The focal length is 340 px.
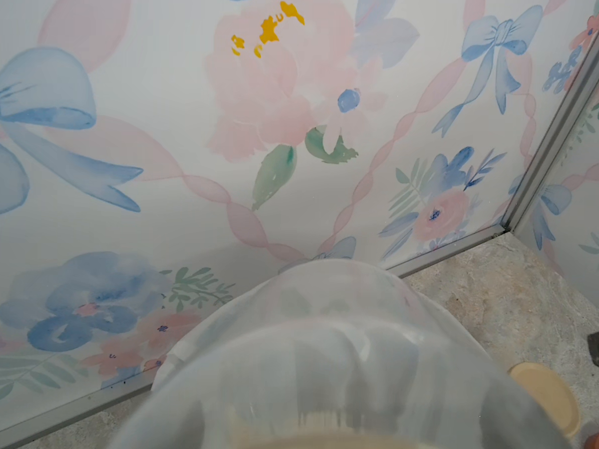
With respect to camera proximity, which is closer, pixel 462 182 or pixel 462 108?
pixel 462 108

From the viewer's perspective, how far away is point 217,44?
0.992ft

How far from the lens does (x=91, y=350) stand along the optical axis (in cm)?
46.6

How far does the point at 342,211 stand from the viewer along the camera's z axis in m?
0.50

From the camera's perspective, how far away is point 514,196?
0.70 meters

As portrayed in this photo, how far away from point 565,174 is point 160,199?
2.373ft

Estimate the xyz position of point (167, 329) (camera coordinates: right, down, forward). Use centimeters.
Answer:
(-18.1, 13.7, 50.2)

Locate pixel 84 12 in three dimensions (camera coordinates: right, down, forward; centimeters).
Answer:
(-15.4, -14.5, 25.9)

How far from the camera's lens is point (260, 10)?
0.30 meters

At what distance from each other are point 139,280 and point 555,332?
0.65m

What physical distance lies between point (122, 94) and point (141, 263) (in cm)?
18.9

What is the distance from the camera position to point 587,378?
47.6 cm

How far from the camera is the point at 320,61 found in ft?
1.14

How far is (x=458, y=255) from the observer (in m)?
0.65

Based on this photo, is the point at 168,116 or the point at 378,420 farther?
the point at 168,116

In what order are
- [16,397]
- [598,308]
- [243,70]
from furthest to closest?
[598,308], [16,397], [243,70]

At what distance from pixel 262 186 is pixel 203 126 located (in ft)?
0.33

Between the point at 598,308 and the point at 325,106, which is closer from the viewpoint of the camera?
the point at 325,106

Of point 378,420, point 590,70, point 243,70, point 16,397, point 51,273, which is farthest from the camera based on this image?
point 590,70

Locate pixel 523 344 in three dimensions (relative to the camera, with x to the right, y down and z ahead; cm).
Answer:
(36.9, 18.5, 51.5)

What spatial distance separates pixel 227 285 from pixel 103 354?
0.571ft

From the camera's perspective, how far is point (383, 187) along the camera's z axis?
505mm

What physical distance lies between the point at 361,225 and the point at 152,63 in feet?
1.17
